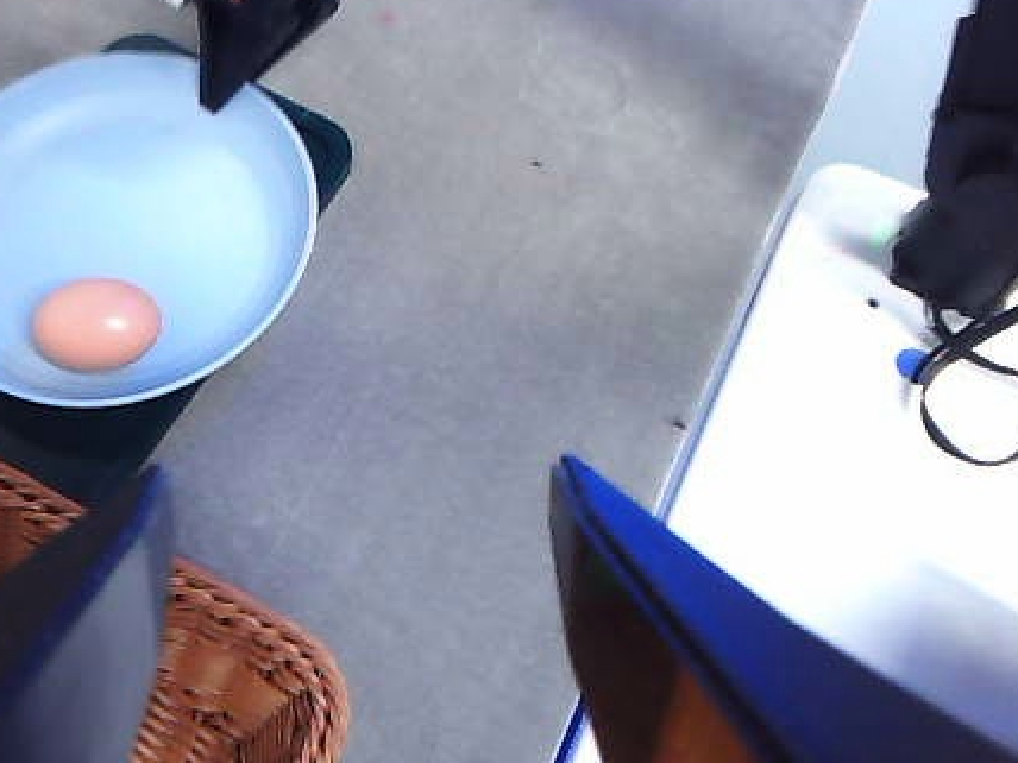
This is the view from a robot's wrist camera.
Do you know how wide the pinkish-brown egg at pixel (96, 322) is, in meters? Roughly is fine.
~0.06 m

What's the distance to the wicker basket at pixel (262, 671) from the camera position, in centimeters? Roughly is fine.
~42 cm

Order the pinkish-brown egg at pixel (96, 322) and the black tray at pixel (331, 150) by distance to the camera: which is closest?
The pinkish-brown egg

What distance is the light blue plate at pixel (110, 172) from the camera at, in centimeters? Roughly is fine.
~59 cm

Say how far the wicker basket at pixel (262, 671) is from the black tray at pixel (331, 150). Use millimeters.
~286 mm

